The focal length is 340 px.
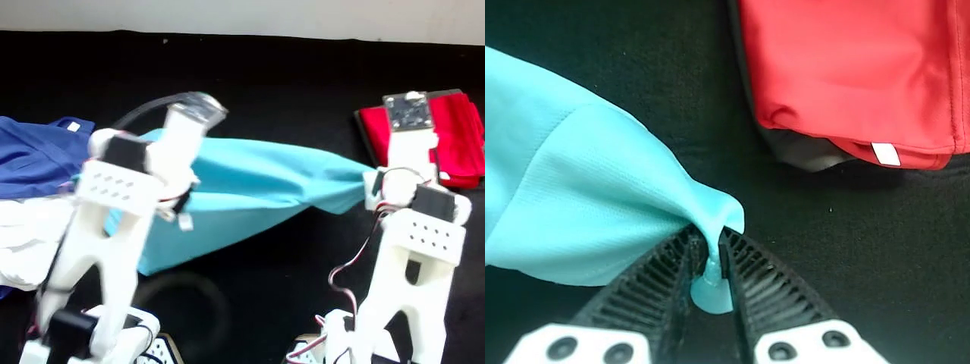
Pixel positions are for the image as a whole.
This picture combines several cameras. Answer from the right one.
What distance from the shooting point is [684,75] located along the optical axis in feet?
0.83

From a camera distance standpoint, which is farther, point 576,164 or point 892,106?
point 892,106

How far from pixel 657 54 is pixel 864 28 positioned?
140 mm

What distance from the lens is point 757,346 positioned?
0.244 feet

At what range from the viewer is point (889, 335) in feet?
0.87

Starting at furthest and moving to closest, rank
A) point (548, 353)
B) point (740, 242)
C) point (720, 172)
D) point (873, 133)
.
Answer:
point (720, 172), point (873, 133), point (740, 242), point (548, 353)

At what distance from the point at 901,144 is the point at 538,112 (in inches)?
7.51

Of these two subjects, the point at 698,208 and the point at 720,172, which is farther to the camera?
the point at 720,172

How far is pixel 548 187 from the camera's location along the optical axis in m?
0.14

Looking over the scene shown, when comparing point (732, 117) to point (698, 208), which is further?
point (732, 117)

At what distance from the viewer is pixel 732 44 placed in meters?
0.26

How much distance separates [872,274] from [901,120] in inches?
4.96

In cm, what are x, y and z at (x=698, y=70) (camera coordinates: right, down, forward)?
(-1.8, -7.9, 25.5)

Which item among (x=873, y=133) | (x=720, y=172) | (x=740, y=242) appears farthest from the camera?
(x=720, y=172)

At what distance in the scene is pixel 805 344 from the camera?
0.07 meters

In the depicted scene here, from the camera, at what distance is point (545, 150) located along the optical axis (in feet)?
0.44

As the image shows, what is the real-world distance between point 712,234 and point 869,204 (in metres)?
0.19

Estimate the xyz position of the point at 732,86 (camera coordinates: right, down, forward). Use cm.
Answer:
(0.7, -6.9, 25.9)

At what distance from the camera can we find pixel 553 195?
0.14 m

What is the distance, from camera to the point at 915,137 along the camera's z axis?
20.5 cm

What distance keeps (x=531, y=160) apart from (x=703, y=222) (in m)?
0.07

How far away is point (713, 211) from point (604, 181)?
44 millimetres

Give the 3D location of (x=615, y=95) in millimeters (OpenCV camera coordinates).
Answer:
(-76, -57, 243)
